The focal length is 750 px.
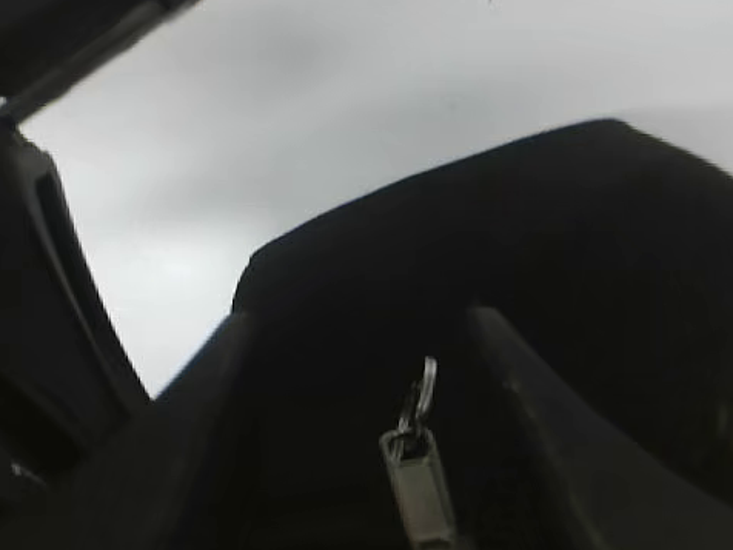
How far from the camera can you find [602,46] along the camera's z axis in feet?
0.995

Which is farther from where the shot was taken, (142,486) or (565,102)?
(565,102)

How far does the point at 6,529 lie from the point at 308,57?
26.8cm

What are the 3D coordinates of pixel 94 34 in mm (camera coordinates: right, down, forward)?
(-47, -41, 128)

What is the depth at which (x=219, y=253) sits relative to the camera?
0.323 m

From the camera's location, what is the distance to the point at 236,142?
317 millimetres

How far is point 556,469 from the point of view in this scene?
78 mm

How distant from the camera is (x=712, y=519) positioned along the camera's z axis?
69 millimetres

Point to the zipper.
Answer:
[421, 513]

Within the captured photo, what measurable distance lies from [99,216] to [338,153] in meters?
0.106

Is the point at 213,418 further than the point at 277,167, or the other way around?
the point at 277,167

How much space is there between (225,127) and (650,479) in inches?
10.58

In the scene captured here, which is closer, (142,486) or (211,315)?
(142,486)

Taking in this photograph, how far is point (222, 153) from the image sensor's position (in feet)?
1.044

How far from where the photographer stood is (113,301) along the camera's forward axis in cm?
32.9

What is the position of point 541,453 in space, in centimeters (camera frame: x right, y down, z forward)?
(1.8, 1.9, 8.1)

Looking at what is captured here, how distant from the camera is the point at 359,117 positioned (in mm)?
313
